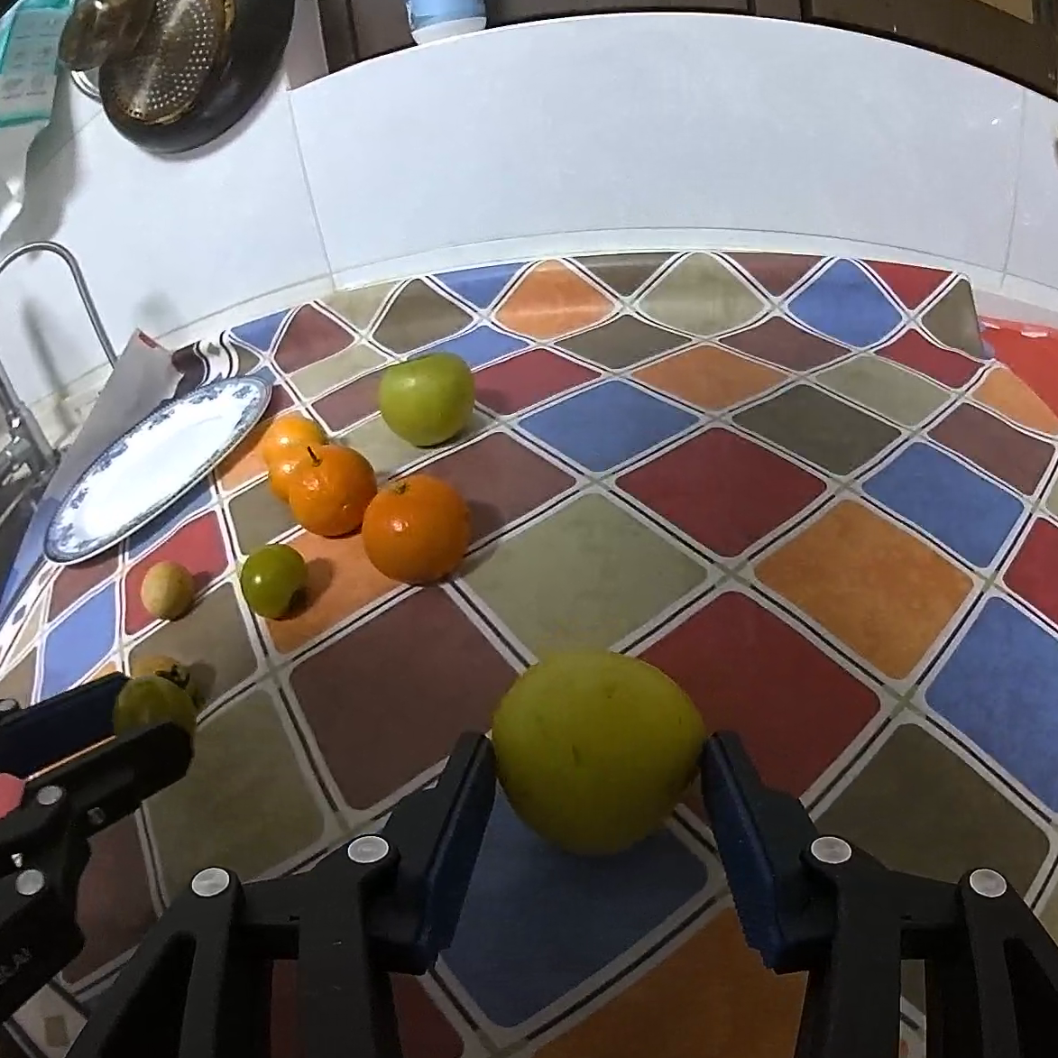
1. For a two-finger grasp, how wide is the green fruit at (597, 736)? Answer in a sentence.
The real-world width of the green fruit at (597, 736) is close to 4.4 cm.
2. closest to cam between the glossy diamond-patterned cloth and the green fruit at (597, 736)? Answer in a sentence.
Weighing the glossy diamond-patterned cloth against the green fruit at (597, 736) for camera distance, the nearer is the green fruit.
